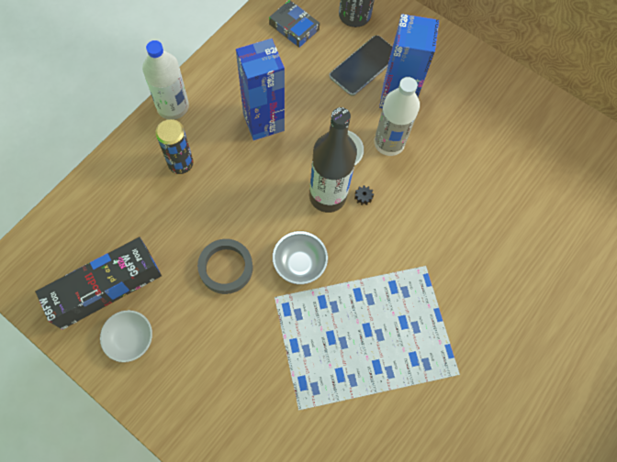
camera range to the box seen at (294, 23) (meters): 1.340
real distance the bowl seen at (126, 335) to the box seen at (294, 23) (meters): 0.758
camera depth of the bottle seen at (397, 118) (meters): 1.129
depth to the surface at (172, 120) (meters): 1.120
the bowl seen at (126, 335) z-depth (meters): 1.104
the surface at (353, 347) z distance from camera (meters): 1.117
range to the surface at (331, 195) (meters): 1.133
closer one (the surface at (113, 123), the surface at (388, 357)): surface at (388, 357)
